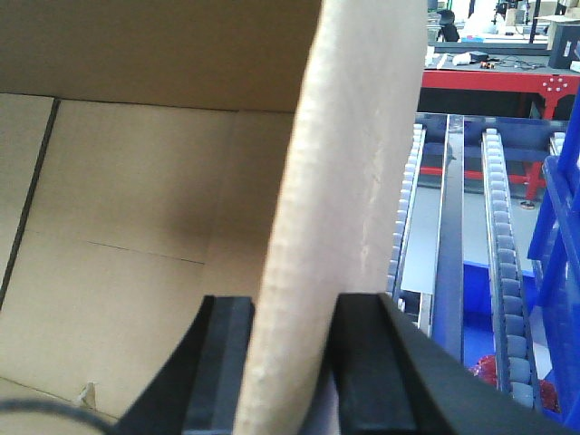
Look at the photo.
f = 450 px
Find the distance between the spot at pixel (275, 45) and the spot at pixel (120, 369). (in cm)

~26.1 centimetres

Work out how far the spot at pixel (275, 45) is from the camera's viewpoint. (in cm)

~25.2 centimetres

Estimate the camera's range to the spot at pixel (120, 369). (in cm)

~34.5 centimetres

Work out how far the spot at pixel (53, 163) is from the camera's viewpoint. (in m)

~0.412 metres

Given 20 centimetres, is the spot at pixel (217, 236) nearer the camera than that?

no

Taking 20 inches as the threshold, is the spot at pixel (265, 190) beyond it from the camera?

no

